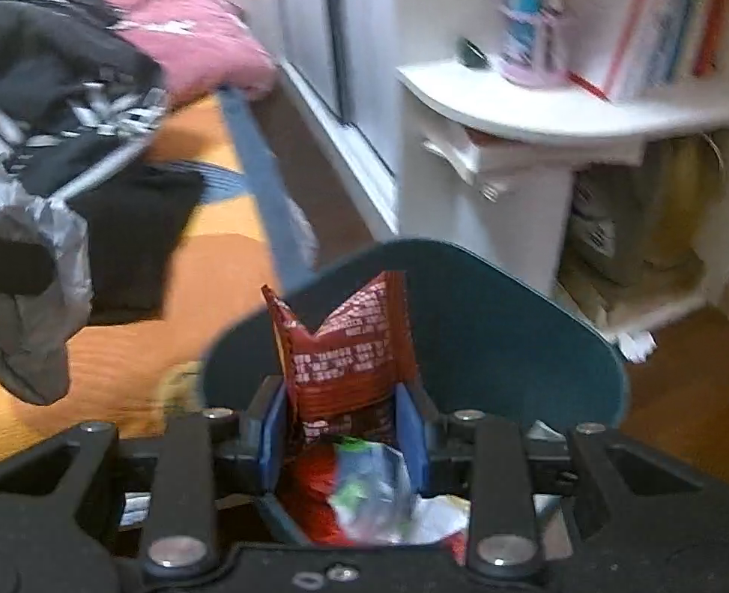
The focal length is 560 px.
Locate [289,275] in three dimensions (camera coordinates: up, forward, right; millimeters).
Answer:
(19, 510, -69)

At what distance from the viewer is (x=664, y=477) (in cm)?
7.4

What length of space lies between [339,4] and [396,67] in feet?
1.551

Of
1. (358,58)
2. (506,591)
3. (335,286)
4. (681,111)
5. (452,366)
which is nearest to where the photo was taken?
(506,591)

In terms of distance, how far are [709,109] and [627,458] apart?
77.6cm

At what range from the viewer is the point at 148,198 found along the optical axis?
1.743 ft

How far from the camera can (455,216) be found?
3.026 ft

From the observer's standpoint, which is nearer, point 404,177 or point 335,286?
point 335,286

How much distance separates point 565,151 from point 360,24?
1.846 feet

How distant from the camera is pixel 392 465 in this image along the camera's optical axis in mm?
429

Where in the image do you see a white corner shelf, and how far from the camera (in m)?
[581,109], 0.642 m

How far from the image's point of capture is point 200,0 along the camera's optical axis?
45.93 inches

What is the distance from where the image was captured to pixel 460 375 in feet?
1.609

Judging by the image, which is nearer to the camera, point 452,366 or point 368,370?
point 368,370

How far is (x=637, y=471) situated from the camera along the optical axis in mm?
79

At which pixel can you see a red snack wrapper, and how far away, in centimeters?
(348, 349), 14.5 centimeters

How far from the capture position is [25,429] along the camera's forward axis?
1.342 feet

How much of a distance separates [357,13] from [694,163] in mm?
711

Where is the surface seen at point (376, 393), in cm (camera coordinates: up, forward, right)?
(-2.6, 14.6, 0.3)

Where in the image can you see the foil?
(34, 337)
